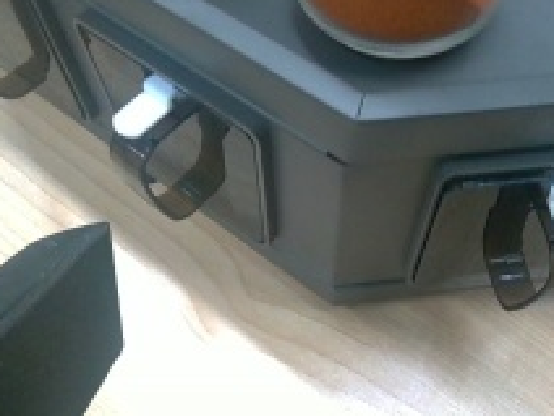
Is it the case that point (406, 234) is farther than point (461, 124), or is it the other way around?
point (406, 234)

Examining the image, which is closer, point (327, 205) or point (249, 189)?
point (327, 205)

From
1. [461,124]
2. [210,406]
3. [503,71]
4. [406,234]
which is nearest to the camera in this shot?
[461,124]

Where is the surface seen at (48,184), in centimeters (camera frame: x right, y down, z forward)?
(-11.2, -1.2, 29.1)

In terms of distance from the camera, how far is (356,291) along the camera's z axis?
0.229 m

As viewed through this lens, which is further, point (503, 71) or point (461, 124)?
point (503, 71)

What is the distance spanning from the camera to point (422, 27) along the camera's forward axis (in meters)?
0.151

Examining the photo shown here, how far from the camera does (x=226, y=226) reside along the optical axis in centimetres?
25.8

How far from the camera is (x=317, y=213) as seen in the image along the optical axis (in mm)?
185

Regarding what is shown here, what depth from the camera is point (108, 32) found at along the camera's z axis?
0.185m

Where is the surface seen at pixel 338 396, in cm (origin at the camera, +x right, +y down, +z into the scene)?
(2.5, 7.7, 23.1)

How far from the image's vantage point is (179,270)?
263 mm

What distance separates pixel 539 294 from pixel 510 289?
1.13 inches

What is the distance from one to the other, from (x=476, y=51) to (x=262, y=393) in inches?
6.10

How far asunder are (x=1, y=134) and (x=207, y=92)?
18.5cm

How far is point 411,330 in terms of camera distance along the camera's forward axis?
244 millimetres

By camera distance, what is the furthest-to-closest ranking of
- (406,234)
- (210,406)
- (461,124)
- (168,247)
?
(168,247), (210,406), (406,234), (461,124)

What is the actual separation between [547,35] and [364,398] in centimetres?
15.3

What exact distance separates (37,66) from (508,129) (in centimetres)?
20.7

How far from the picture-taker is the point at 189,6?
0.511ft

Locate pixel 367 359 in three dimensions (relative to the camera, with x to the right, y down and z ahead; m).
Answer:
(0.038, 0.064, 0.238)

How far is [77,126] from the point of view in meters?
0.308
